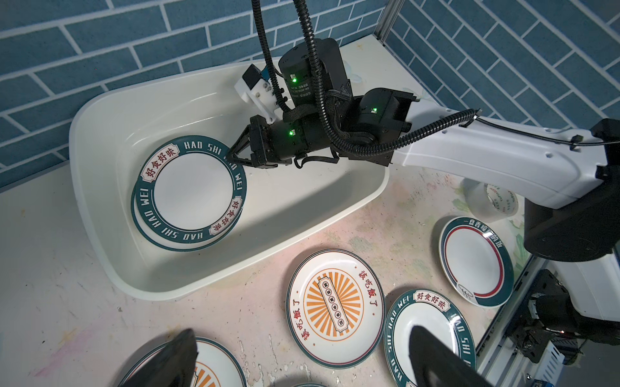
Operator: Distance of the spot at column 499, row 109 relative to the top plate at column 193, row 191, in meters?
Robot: 0.799 meters.
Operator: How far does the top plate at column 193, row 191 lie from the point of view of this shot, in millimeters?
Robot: 397 millimeters.
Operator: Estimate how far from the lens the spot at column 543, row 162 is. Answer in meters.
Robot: 0.202 meters.
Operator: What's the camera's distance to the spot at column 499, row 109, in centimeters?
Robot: 59.3 centimeters.
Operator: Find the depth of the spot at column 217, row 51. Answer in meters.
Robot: 0.426 meters.
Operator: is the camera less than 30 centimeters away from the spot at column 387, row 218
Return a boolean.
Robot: False
